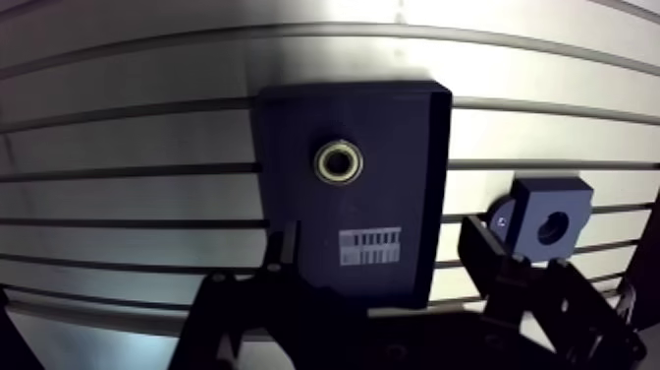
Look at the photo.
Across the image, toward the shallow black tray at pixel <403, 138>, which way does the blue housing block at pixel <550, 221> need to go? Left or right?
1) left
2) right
1

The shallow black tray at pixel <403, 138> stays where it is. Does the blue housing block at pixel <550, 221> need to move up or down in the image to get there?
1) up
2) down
1

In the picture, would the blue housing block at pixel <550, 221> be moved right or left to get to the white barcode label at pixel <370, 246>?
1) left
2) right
1

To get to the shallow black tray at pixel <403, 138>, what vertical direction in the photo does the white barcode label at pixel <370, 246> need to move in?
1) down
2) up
2

